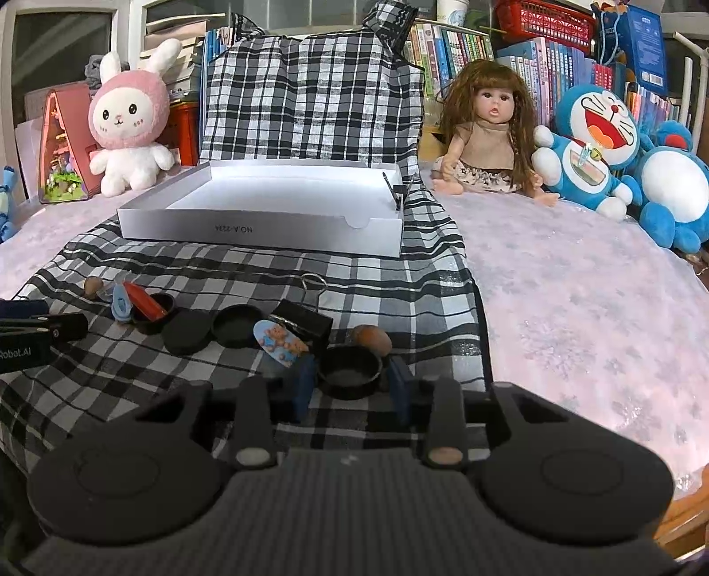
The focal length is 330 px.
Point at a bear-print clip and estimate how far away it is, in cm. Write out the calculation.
Location: (280, 342)
Edge pixels: (267, 354), (287, 329)
Apparent size = sqrt((287 - 267)^2 + (354 - 329)^2) = 32 px
Actual size ≈ 1.8 cm
Distance from the camera = focal length * actual size / apparent size = 330 * 1.8 / 32 = 18.6 cm
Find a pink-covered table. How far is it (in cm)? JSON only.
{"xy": [576, 301], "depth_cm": 23.0}
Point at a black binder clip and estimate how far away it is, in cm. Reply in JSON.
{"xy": [306, 324], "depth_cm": 17.9}
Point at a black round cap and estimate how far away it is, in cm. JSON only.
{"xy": [351, 367], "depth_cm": 17.0}
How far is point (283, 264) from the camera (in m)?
0.26
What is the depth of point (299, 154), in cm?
52.3
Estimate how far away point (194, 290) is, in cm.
22.6
